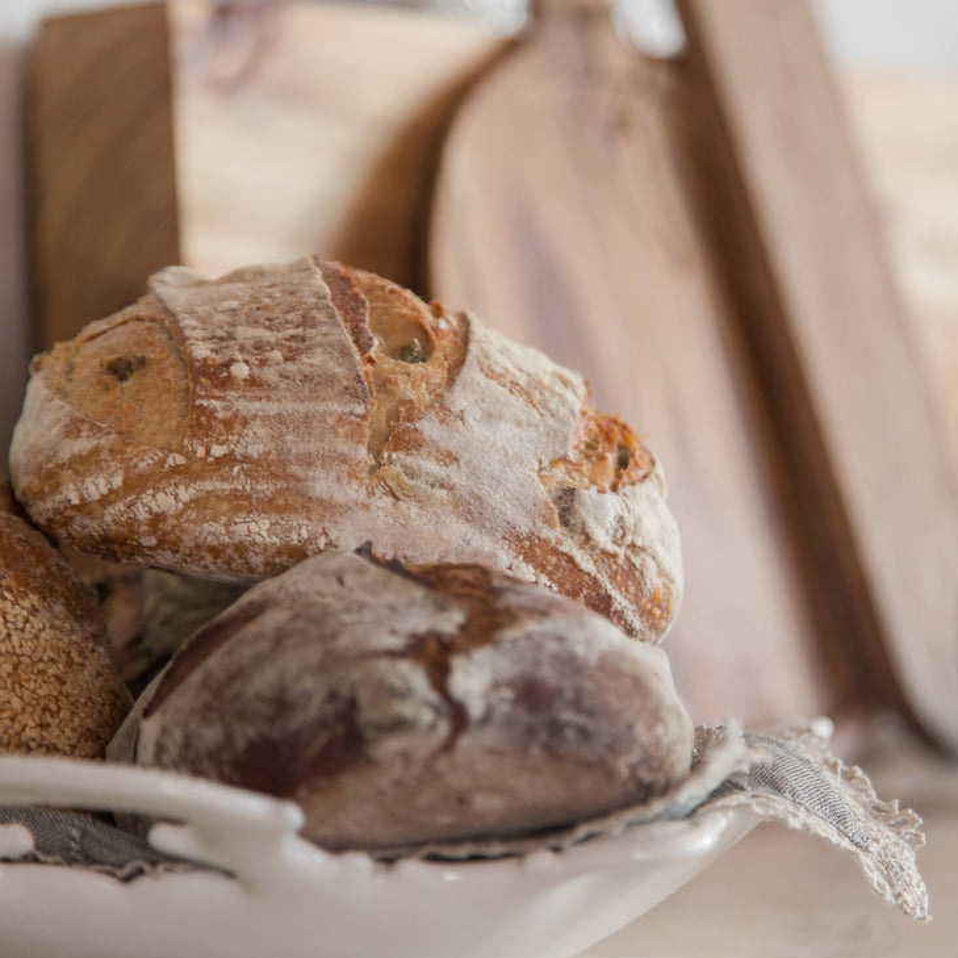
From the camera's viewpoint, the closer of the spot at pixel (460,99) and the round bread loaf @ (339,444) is the round bread loaf @ (339,444).
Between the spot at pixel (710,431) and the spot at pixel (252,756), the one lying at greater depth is the spot at pixel (710,431).
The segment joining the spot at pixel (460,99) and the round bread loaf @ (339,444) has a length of 35.3 centimeters.
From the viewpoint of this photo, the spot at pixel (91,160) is 86.1 centimeters away.
